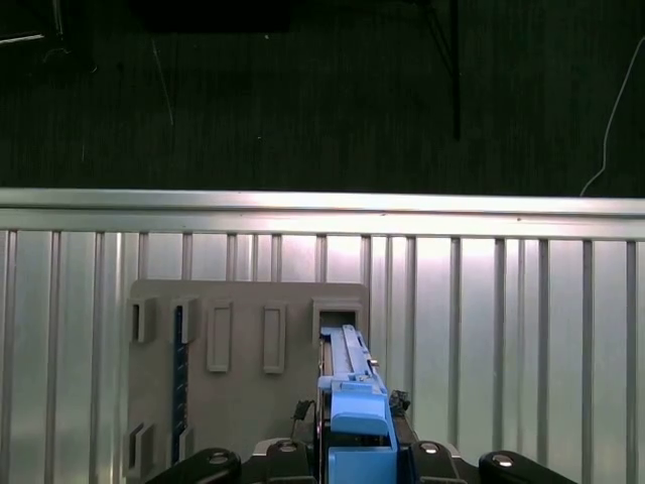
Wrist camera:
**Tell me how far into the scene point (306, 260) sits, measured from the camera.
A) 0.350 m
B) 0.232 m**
A) 0.350 m

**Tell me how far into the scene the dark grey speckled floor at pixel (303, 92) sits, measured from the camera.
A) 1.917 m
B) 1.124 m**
B) 1.124 m

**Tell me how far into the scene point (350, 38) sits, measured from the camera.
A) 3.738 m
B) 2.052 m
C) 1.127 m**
C) 1.127 m

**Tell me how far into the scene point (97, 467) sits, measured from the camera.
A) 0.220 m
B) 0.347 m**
B) 0.347 m

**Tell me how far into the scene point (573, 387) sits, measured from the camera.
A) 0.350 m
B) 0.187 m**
A) 0.350 m

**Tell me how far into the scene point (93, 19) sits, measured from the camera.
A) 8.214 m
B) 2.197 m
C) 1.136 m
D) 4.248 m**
C) 1.136 m

